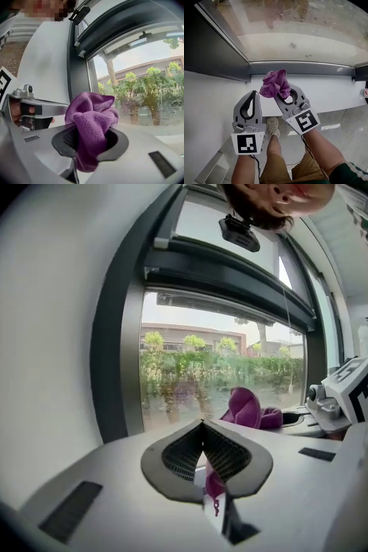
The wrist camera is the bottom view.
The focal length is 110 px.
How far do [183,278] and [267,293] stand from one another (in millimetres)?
259

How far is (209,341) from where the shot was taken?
302 mm

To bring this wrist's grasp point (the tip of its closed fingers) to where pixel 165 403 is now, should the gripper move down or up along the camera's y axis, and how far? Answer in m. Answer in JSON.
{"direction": "down", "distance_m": 0.043}

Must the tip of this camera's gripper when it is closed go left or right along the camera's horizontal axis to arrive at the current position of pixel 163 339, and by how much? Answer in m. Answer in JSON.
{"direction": "left", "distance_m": 0.078}

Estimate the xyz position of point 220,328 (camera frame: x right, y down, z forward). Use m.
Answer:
(0.107, -0.121, 0.303)

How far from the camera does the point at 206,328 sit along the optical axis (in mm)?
296

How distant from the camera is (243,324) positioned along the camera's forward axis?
0.314 metres

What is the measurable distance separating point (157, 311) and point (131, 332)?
11.2 cm

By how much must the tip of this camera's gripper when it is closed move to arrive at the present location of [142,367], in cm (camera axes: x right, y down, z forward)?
(-12.8, -5.4, 16.1)

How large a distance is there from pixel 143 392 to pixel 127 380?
10.3cm

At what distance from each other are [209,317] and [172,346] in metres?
0.135

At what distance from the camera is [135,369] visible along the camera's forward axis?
22.6 cm

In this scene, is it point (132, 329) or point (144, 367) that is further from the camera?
point (144, 367)

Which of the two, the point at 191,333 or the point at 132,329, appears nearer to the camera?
the point at 132,329

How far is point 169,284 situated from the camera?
23.8cm

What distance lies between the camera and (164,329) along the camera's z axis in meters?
0.275

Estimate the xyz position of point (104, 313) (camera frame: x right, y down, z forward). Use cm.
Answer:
(-11.6, -7.6, 13.2)

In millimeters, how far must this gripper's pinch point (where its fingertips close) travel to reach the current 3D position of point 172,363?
197

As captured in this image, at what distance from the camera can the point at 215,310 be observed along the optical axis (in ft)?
0.953

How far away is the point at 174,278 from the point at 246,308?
0.240 m

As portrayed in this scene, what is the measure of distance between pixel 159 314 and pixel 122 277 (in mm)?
141

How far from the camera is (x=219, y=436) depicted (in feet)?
0.238

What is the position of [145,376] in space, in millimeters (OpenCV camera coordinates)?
(-97, 23, 272)

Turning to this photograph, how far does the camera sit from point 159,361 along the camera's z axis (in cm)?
27.9
